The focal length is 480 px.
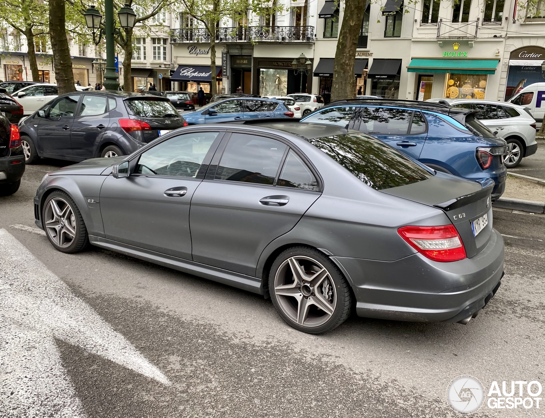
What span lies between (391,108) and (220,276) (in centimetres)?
438

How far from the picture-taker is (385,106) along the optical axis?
723 centimetres

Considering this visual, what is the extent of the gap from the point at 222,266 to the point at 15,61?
192 feet

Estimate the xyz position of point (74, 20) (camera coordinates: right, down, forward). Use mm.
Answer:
(-13369, -12765, 32500)

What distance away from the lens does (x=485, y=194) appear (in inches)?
148

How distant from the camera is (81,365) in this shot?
311 centimetres

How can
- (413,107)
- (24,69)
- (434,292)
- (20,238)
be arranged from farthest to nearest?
(24,69), (413,107), (20,238), (434,292)

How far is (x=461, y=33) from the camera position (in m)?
30.5

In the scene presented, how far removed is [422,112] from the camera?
6.96 meters

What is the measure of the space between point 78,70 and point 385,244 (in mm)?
58724

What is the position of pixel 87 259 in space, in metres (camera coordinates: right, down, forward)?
(-1.95, 0.54, 5.07)

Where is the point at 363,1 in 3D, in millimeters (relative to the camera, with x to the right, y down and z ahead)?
(2296, -5251, 12164)

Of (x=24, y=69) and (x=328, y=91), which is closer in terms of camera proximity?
(x=328, y=91)

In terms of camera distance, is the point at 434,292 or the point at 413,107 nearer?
the point at 434,292

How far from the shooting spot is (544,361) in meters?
3.30

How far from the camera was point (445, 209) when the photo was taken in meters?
3.20

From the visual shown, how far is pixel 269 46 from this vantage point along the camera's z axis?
38.7m

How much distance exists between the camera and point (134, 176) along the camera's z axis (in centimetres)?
462

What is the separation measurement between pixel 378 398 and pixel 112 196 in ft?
10.2

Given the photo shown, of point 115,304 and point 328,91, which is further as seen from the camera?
point 328,91

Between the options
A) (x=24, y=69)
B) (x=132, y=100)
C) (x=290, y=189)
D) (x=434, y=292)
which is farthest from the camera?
(x=24, y=69)

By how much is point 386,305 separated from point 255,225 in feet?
3.75

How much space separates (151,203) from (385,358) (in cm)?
241
